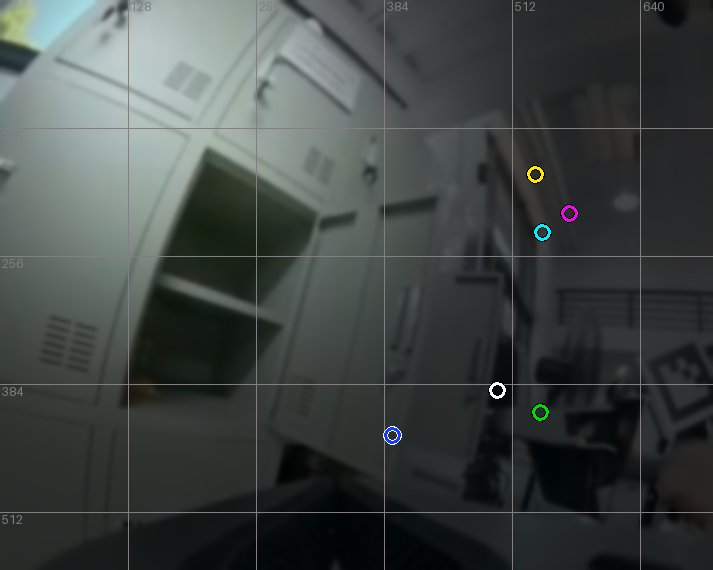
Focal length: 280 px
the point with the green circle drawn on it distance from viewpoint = 0.6 ft
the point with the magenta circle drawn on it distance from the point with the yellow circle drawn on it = 4.2 ft
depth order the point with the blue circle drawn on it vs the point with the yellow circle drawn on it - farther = The point with the yellow circle drawn on it
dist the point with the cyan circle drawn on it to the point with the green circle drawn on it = 20.4 ft
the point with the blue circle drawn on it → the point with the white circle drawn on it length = 5.9 ft
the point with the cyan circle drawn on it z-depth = 17.0 ft
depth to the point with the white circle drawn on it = 5.8 ft
